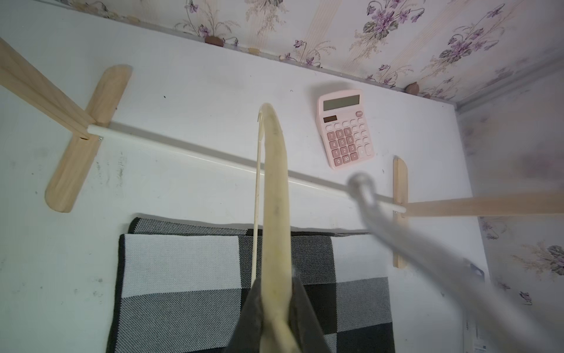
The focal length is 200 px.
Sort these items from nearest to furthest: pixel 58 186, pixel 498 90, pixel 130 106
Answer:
pixel 58 186
pixel 130 106
pixel 498 90

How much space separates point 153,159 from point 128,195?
0.062 metres

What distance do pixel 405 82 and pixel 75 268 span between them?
780 mm

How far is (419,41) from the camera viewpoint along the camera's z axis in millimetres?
440

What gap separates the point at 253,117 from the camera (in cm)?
39.1

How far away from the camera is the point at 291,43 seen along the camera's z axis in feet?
1.432

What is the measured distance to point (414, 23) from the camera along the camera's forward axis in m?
0.403

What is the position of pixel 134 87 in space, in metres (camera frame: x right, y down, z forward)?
(-0.246, -0.139, 0.337)

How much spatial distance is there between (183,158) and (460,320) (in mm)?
662

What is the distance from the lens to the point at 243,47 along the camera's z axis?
17.33 inches

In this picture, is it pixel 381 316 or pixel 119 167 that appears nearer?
pixel 119 167

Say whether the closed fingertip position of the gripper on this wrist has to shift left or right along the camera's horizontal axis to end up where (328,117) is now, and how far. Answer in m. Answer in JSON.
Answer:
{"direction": "right", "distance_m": 0.104}

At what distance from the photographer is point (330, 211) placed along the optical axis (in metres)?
0.397

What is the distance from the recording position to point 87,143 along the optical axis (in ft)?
0.955

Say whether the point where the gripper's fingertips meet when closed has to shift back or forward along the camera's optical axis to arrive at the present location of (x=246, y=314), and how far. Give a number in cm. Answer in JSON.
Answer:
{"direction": "back", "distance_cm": 2.4}

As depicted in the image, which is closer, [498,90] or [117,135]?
[117,135]

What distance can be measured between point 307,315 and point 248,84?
0.404m

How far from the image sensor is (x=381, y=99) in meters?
0.505

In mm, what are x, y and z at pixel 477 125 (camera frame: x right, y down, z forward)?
(619, -142, 613)

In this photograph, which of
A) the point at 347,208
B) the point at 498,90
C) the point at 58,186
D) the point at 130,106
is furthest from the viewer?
the point at 498,90

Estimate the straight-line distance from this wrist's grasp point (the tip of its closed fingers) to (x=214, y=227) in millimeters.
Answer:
253

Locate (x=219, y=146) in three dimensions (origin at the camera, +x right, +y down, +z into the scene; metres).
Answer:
(-0.107, -0.048, 0.360)

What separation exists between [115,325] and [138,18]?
0.486 meters

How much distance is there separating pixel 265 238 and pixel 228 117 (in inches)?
12.89

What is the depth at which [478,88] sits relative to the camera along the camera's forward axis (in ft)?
1.902

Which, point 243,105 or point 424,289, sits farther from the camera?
point 424,289

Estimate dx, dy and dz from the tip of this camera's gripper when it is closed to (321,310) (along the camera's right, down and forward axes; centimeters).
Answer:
(7.5, 17.1, 24.8)
